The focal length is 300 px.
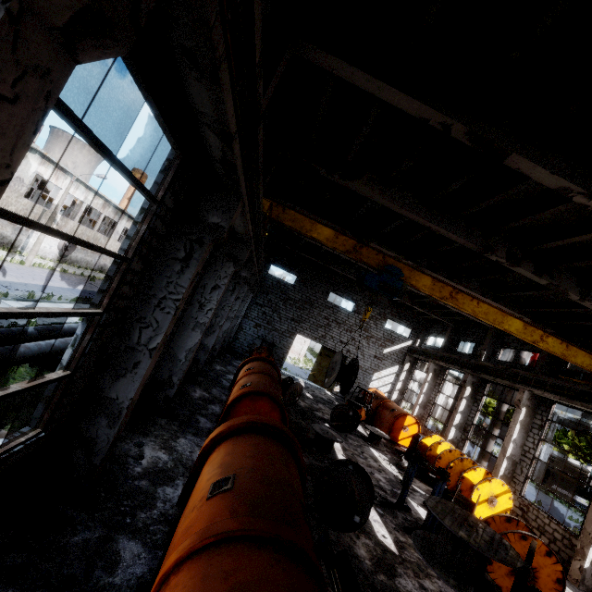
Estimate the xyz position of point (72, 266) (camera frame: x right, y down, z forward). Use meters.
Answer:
(-28.35, -3.70, 37.56)

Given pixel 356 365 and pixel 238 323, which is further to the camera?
pixel 238 323

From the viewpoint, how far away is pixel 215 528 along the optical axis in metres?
3.55

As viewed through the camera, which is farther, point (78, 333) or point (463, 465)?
point (463, 465)

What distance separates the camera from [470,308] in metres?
12.6

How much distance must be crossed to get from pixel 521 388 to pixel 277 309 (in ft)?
62.5

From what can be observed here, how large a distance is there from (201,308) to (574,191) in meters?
10.6

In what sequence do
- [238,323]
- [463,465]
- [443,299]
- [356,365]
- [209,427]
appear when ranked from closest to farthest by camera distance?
[209,427] → [356,365] → [443,299] → [463,465] → [238,323]

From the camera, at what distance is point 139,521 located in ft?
18.5

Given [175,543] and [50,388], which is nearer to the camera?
[175,543]

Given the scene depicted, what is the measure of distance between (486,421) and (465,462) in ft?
195

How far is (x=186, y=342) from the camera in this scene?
9930mm

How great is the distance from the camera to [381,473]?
44.9 ft

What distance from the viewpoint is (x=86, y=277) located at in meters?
34.8

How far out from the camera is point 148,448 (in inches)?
304

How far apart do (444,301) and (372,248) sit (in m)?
3.81

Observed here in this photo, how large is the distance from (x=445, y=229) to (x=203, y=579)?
11.8 m

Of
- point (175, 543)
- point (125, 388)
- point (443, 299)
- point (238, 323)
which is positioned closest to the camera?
point (175, 543)

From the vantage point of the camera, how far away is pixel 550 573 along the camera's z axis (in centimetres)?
808

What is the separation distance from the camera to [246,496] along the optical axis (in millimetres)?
4176

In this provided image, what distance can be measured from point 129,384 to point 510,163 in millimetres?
9584

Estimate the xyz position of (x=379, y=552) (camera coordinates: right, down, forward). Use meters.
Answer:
(2.23, 6.85, 7.90)

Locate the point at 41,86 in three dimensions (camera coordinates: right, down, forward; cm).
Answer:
(-133, -109, 154)
